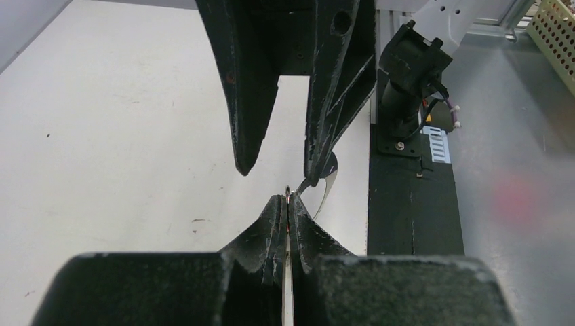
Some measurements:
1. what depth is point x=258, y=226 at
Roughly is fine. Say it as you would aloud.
Ten centimetres.
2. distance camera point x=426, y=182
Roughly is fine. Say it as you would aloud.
Forty-four centimetres.
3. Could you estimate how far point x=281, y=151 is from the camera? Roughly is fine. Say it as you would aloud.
Forty-seven centimetres.
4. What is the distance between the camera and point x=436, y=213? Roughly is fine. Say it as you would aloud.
Forty-two centimetres.
